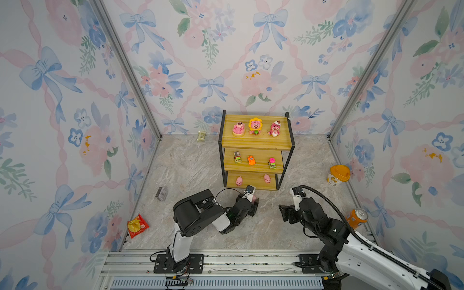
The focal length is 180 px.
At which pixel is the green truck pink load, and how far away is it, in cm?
(272, 163), 83.5 cm
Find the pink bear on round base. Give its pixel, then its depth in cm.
(239, 130), 72.8 cm
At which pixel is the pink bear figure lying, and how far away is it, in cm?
(274, 129), 71.6 cm
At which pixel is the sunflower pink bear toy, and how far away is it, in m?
(255, 124), 0.721 m
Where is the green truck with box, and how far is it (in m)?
(236, 154), 0.855 m
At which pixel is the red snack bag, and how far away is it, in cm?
(138, 225), 82.2 cm
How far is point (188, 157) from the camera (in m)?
1.117
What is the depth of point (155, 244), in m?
0.807
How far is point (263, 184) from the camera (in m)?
0.988
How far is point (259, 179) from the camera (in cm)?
99.7
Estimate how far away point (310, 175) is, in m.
1.036
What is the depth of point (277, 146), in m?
0.712
